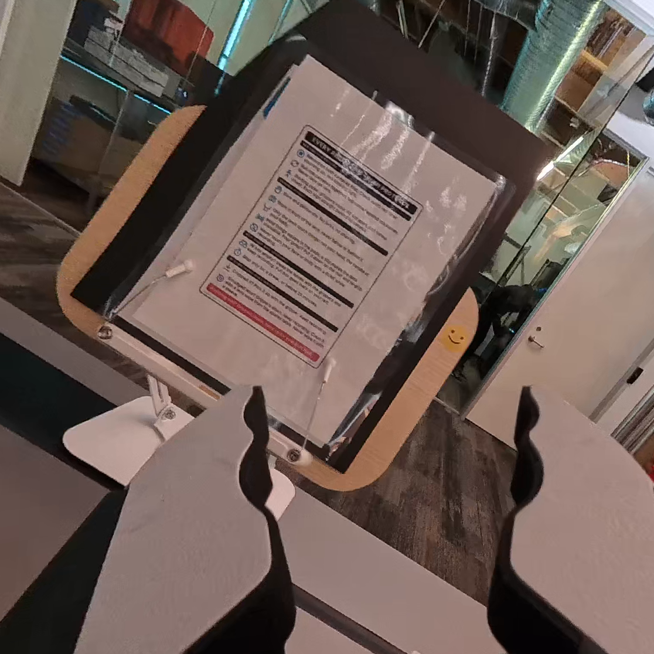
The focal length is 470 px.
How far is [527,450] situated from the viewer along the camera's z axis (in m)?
0.090

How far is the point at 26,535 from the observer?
38.6 centimetres

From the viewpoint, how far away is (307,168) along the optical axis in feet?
1.521

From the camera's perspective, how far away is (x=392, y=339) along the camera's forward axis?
43.5 centimetres

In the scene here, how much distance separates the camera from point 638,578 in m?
0.059

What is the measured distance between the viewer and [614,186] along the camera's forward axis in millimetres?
3543

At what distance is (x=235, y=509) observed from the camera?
8.3cm

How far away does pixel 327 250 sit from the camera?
17.83 inches

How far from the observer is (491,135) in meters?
0.511

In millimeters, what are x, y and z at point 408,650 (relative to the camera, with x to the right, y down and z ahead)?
(86, 342, 437)
